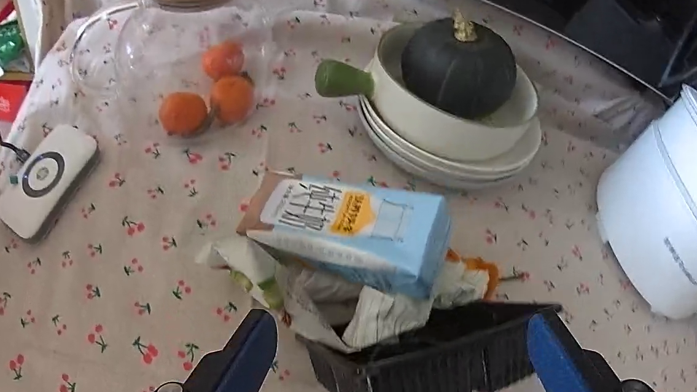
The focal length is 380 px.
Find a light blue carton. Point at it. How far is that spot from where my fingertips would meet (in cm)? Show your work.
Where the fingertips would meet: pixel (404, 310), depth ≈ 13.1 cm
Light blue carton: pixel (386, 240), depth ≈ 18.8 cm
Forward = object depth − fingertip depth = 18.8 − 13.1 = 5.7 cm
Right of the fingertips ≈ -0.9 cm
Down from the fingertips ≈ -2.1 cm
Total distance = √(forward² + right² + down²) = √(5.7² + (-0.9)² + (-2.1)²) = 6.1 cm
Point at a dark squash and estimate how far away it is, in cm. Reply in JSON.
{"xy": [458, 66], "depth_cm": 27.5}
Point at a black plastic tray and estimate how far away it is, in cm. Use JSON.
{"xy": [410, 379], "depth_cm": 13.5}
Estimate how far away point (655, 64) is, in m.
0.355
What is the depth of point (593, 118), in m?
0.467
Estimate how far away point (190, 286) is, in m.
0.209
